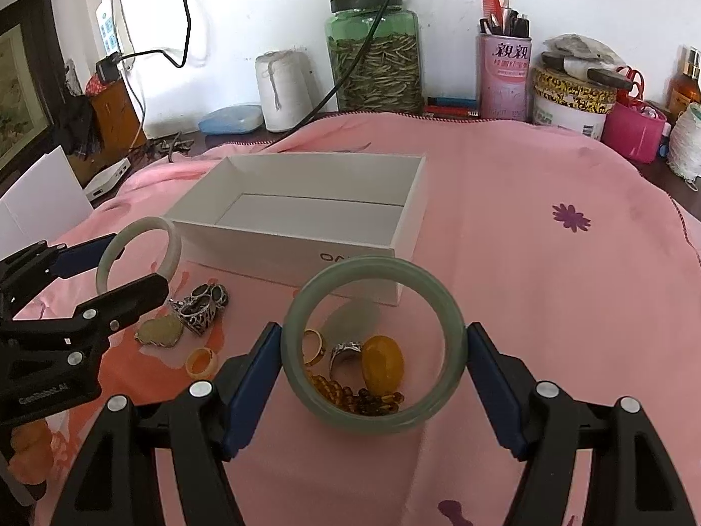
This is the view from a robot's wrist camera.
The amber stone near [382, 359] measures 2.0 centimeters across.
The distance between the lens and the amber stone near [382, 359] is 13.8 centimeters.
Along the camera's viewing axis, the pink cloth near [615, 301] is 15.2 centimeters out.
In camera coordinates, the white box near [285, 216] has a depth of 25.1 centimeters.
